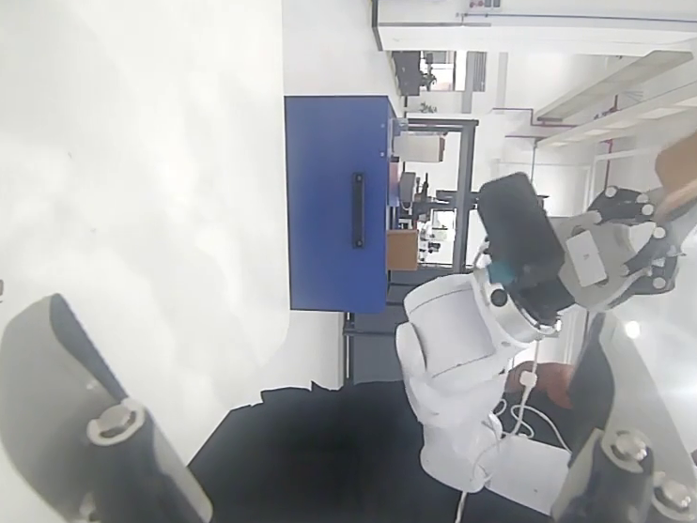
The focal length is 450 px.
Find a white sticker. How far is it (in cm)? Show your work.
Position in the image: (584, 254)
Opposite edges: (576, 235), (594, 283)
Apparent span = √((594 - 576)² + (283 - 235)²) = 51 px
True span ≈ 3.9 cm
Depth = focal length × true span / apparent span = 450 × 3.9 / 51 = 34.4 cm
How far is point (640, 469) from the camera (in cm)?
7.8
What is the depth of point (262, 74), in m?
0.573
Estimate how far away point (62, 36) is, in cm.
24.5
